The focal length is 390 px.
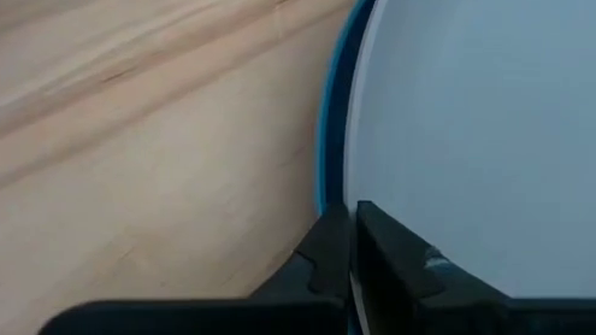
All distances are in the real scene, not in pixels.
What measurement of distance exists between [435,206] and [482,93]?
0.05m

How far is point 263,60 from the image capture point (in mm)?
140

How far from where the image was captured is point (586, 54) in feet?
0.52

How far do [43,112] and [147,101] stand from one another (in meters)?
0.03

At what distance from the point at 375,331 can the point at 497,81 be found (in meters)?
0.11

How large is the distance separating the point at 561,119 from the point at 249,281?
142 millimetres

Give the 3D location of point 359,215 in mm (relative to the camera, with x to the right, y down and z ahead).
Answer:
(15, 12, 96)

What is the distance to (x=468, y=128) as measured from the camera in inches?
5.66

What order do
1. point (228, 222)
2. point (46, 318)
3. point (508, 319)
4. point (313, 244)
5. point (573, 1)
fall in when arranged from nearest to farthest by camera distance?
point (508, 319)
point (313, 244)
point (46, 318)
point (228, 222)
point (573, 1)

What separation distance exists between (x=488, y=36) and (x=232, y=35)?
9.6 centimetres

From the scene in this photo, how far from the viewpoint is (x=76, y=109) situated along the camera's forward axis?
0.11m

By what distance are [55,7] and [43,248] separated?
71mm

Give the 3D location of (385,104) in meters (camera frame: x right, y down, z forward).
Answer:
(0.029, -0.021, 0.126)

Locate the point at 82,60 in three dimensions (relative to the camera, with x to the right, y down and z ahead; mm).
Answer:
(-65, -32, 117)

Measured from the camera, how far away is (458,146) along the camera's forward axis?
0.467ft

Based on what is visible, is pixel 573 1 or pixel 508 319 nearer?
pixel 508 319

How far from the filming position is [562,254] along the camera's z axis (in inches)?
6.16

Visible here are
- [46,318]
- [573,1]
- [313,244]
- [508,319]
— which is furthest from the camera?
[573,1]

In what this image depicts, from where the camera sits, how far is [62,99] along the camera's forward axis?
0.368 ft

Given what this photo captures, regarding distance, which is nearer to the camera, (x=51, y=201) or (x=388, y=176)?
(x=51, y=201)

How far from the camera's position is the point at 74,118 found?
4.42 inches

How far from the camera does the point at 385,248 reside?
7.6 centimetres

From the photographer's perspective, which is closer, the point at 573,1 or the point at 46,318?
the point at 46,318
